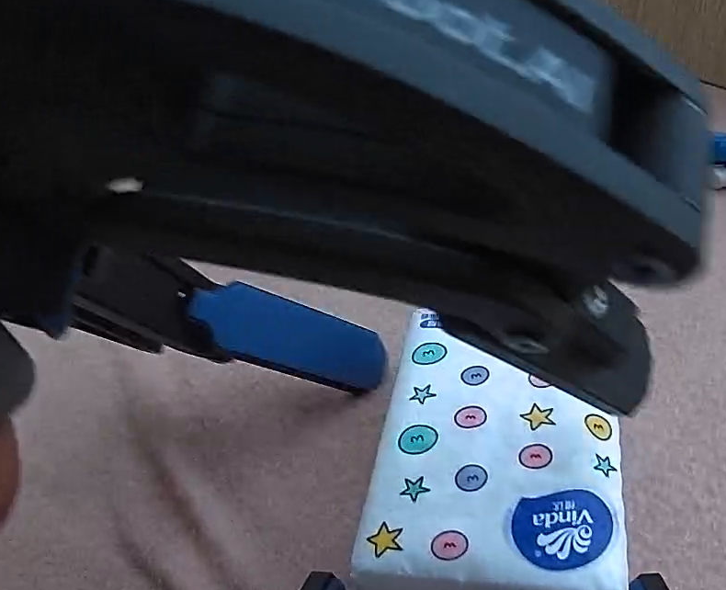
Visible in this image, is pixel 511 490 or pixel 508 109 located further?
pixel 511 490

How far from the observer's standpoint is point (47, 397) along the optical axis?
0.19 m

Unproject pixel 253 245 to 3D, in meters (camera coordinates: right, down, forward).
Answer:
(-0.012, -0.006, 0.060)

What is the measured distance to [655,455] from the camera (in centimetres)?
13.2

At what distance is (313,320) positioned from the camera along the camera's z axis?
0.15 metres

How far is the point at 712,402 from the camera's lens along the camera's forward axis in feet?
0.47

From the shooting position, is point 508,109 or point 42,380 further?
point 42,380

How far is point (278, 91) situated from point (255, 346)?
0.11m

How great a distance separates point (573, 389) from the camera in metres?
0.09

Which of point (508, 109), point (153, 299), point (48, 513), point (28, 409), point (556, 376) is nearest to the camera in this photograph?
point (508, 109)

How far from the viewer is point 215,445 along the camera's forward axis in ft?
0.52

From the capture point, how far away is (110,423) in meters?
0.17

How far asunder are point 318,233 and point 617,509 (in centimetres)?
8.1

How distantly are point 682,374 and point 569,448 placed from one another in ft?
0.23

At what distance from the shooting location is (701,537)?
0.361ft

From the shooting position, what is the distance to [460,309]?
67 millimetres

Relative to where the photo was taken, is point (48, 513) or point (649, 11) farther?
point (649, 11)

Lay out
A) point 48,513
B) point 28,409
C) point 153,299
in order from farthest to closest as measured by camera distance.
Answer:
point 28,409, point 48,513, point 153,299

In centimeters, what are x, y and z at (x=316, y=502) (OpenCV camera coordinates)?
(-1.3, 5.2, 13.8)

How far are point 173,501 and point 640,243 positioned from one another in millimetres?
140

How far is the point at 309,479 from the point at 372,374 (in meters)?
0.04

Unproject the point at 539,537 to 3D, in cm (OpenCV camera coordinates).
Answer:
(3.2, 4.4, 9.4)
